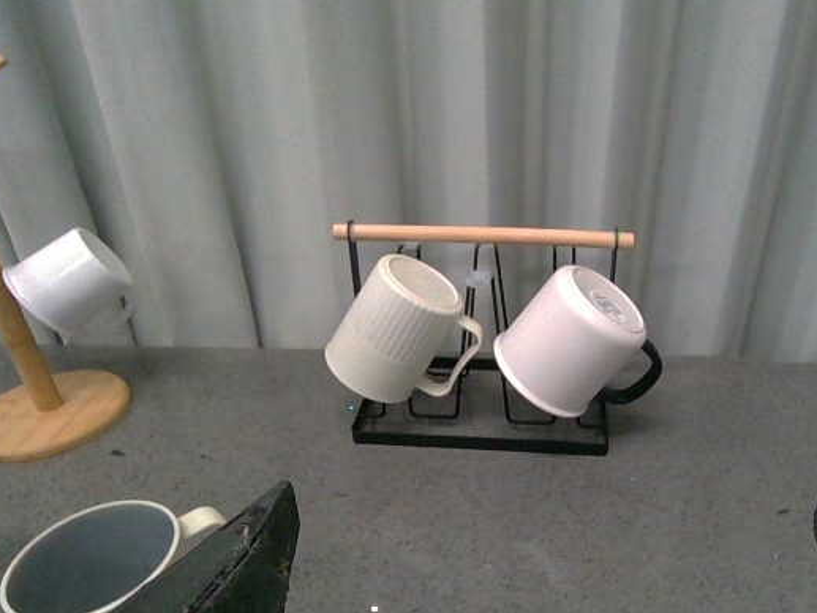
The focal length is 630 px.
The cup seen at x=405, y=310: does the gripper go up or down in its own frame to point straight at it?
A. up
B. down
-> B
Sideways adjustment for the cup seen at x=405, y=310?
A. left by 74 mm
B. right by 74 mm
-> A
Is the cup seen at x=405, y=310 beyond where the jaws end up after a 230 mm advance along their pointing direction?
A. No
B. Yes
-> B
